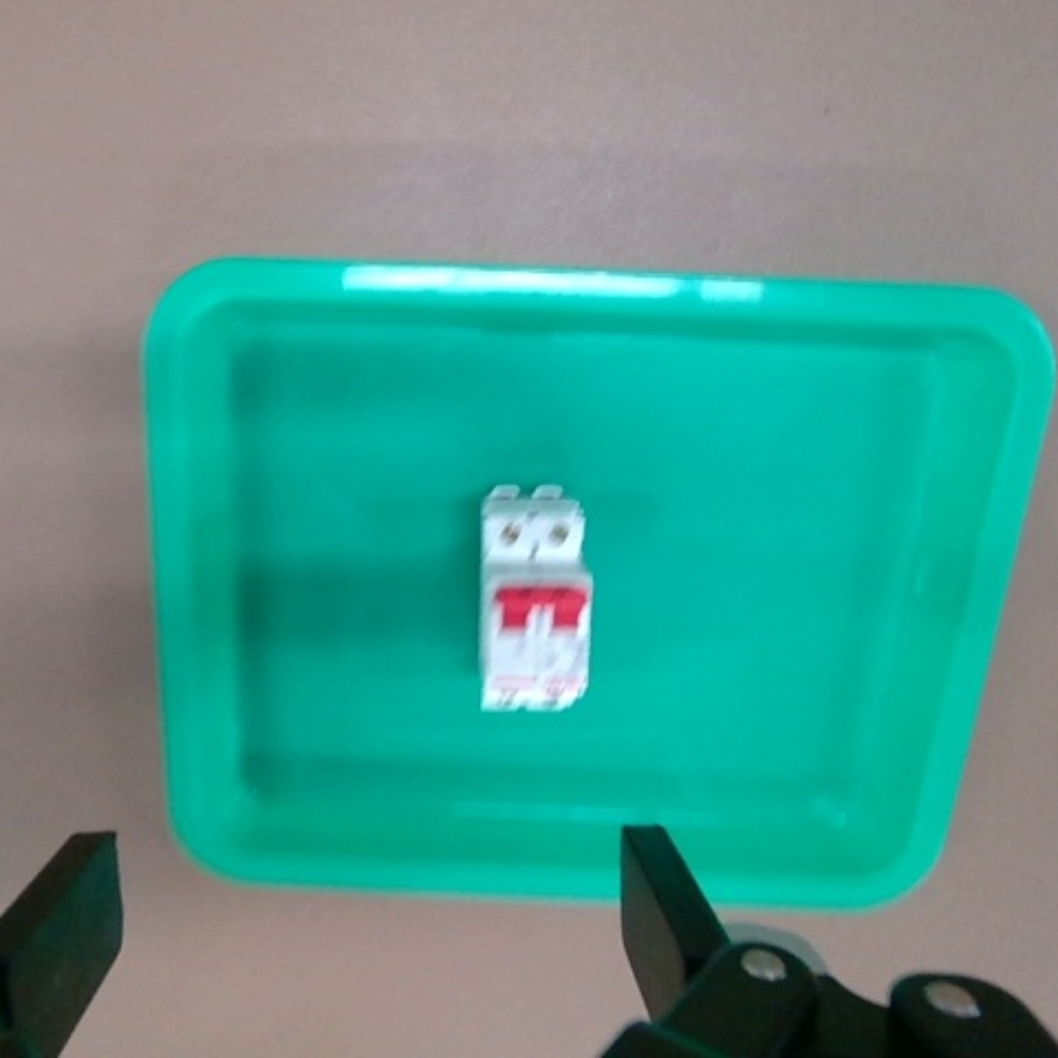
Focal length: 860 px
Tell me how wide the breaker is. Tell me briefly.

My estimate is 1.5 inches.

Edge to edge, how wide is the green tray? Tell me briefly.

About 13.1 inches.

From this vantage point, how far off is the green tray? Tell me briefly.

It's about 13.6 inches away.

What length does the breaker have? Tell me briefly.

My estimate is 3.3 inches.

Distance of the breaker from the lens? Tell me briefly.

Maybe 11.6 inches.

